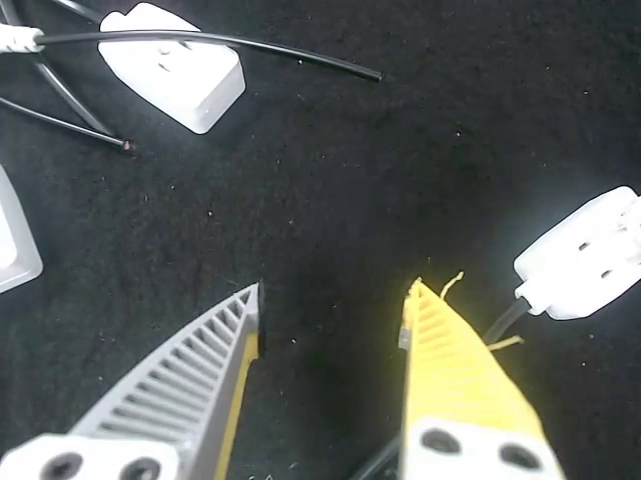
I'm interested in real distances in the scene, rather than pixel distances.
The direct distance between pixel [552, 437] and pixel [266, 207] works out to 12.7 centimetres.
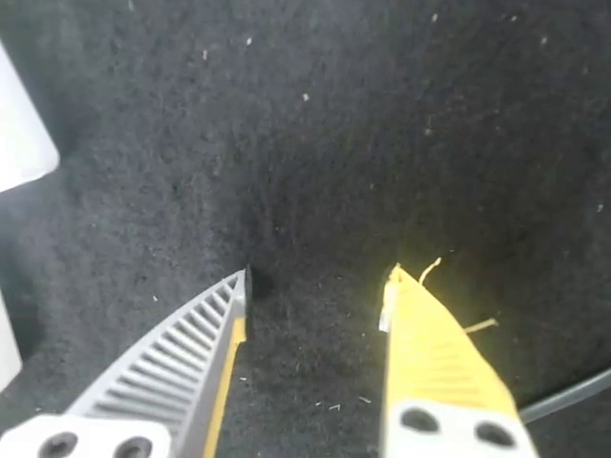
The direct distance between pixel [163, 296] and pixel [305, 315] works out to 3.9 centimetres.
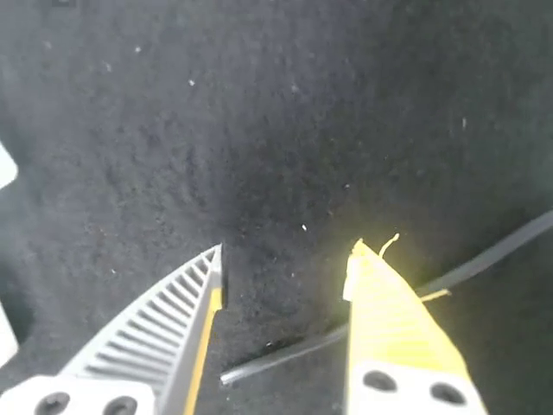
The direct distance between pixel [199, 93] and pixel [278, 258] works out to 5.7 centimetres.
